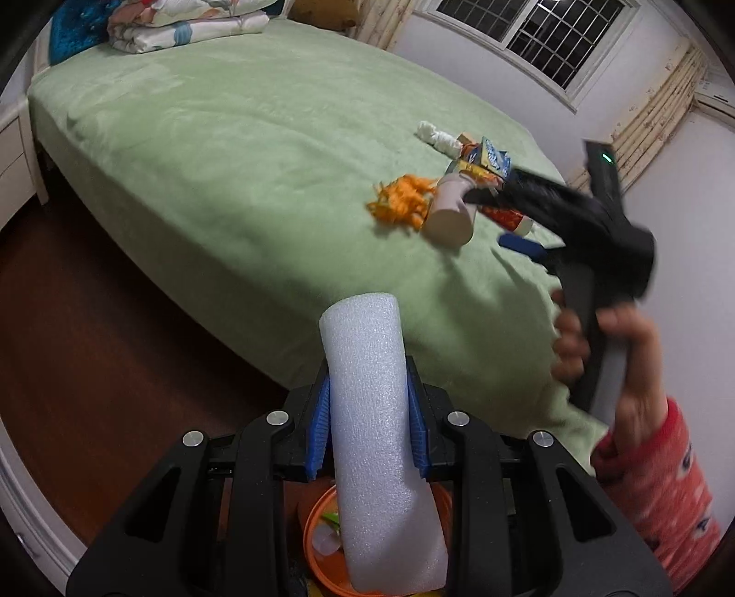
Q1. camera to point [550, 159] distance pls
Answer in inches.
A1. About 71.6 inches

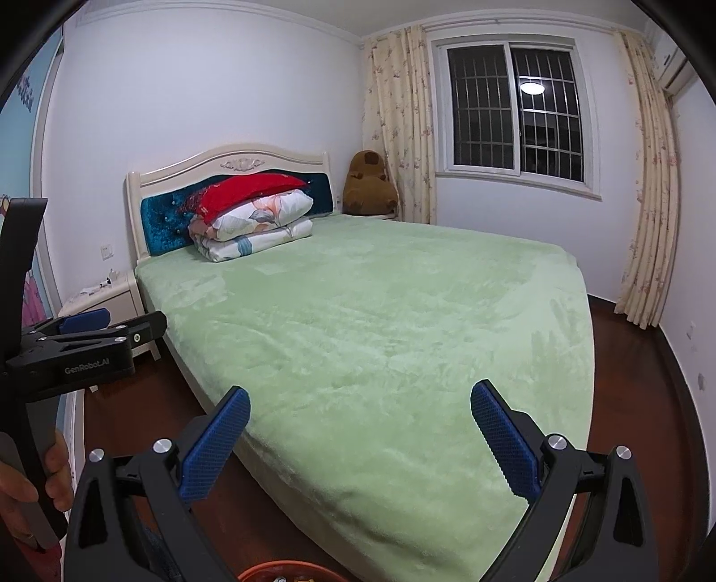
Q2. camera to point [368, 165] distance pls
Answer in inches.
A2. About 96.5 inches

